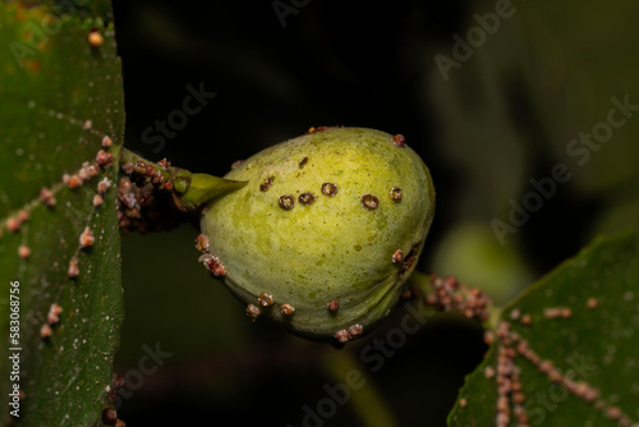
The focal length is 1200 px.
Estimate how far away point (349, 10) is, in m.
0.203
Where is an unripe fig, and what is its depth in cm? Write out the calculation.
Location: (322, 230)
Endpoints: (228, 287), (427, 169)
Size in the image = √((427 − 228)² + (287 − 169)²) = 231 px
Physical size ≈ 2.9 cm
Depth = focal length × physical size ÷ size in the image = 1200 × 2.9 ÷ 231 = 15.1 cm
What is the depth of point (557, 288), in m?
0.174
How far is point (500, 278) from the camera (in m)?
0.218
